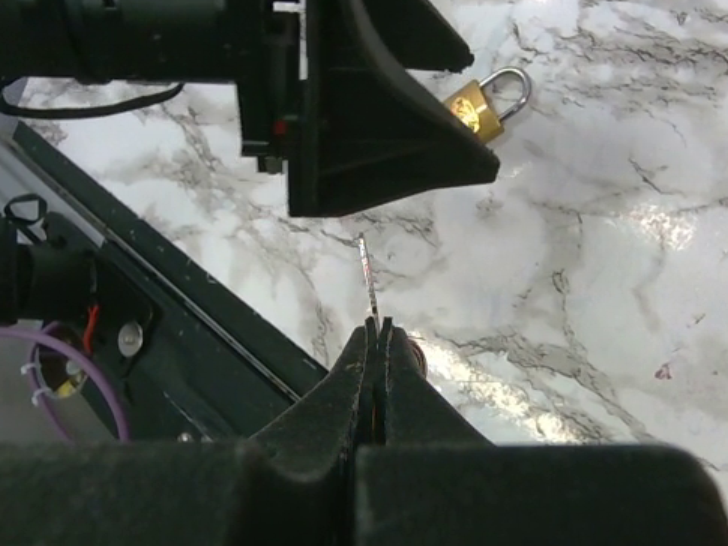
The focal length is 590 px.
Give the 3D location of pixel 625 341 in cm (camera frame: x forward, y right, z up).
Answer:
(29.0, 13.2, -3.5)

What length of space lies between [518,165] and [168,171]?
0.309 meters

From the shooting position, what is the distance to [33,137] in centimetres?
64.6

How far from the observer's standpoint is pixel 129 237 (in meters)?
0.528

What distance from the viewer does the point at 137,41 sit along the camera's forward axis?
0.192 meters

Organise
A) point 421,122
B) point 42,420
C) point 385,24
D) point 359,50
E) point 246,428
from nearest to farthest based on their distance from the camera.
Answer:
point 359,50
point 421,122
point 385,24
point 246,428
point 42,420

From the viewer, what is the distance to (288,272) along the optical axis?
1.376ft

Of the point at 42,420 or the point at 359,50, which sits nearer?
the point at 359,50

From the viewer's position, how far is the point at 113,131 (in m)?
0.561

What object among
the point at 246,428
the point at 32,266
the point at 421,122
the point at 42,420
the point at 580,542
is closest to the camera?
the point at 580,542

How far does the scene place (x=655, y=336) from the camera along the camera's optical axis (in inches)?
11.10

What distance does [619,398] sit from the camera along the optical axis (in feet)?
0.945

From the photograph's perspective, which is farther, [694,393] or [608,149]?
[608,149]

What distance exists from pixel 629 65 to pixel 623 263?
0.108m

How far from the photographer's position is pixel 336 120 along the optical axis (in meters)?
0.194

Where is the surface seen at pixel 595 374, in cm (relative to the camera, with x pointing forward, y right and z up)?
(29.6, 11.9, -5.2)

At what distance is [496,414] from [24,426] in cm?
47.4

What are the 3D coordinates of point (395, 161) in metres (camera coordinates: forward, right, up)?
(0.223, 0.012, 0.042)

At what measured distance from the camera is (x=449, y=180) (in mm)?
236

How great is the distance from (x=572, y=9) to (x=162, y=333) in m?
0.380

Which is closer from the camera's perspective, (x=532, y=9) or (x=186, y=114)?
(x=532, y=9)

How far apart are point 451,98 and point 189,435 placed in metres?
0.307

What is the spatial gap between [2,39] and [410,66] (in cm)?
16.8
